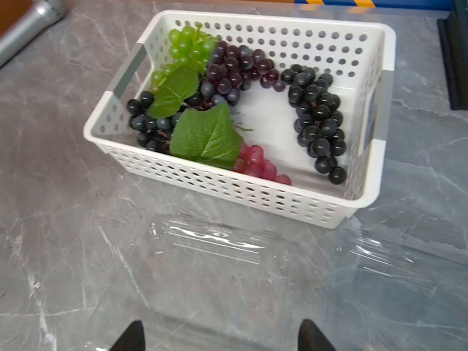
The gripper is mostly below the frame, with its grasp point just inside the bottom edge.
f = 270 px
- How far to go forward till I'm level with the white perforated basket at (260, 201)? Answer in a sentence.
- The forward distance from the fingertips along the tool axis to the white perforated basket at (260, 201) is 0.184 m.
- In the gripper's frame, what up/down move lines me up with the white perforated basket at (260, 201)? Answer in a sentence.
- The up/down move of the end effector in its own frame that lines it up with the white perforated basket at (260, 201) is 0.056 m down.
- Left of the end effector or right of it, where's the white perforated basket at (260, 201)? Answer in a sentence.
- To bring the tool in line with the white perforated basket at (260, 201), nudge it right.
